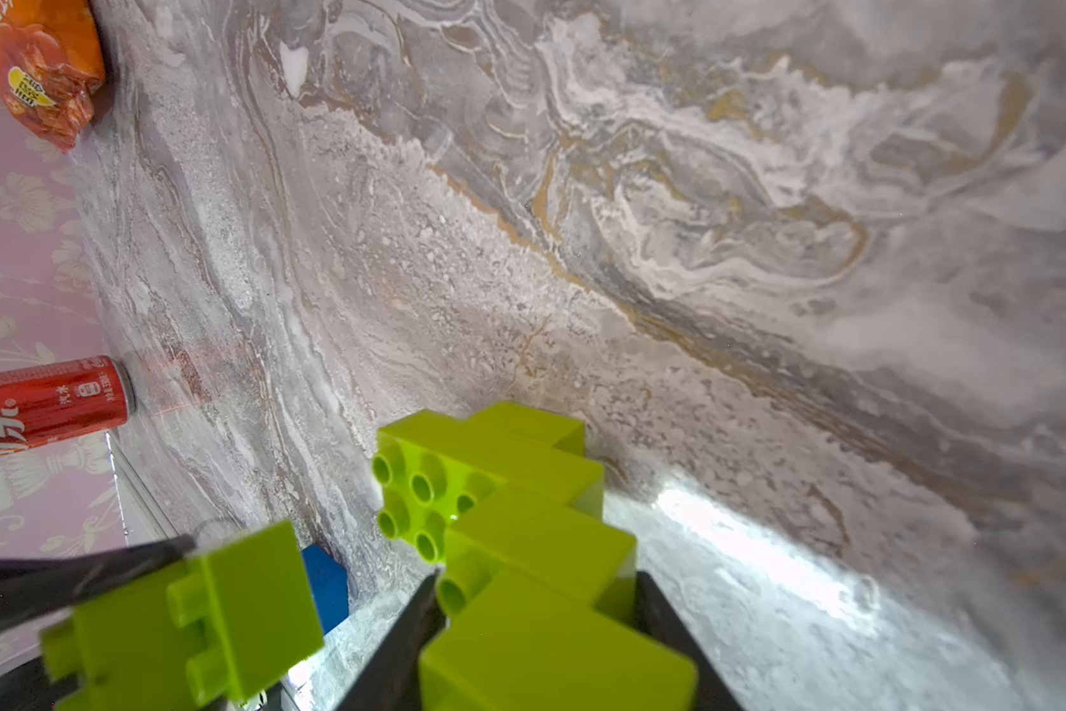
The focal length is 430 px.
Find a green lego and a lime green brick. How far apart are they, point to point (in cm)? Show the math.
Green lego: pixel (175, 641), depth ~ 9.8 cm
Lime green brick: pixel (523, 532), depth ~ 8.2 cm
Offset in the image plane ~ 8.5 cm
Depth offset = 9.8 - 8.2 = 1.6 cm
Total distance = sqrt(offset in the image plane**2 + depth offset**2) = sqrt(8.5**2 + 1.6**2) = 8.6 cm
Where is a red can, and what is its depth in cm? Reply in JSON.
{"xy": [81, 400], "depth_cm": 38.3}
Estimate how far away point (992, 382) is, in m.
0.078
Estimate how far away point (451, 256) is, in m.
0.147
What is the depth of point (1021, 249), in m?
0.073
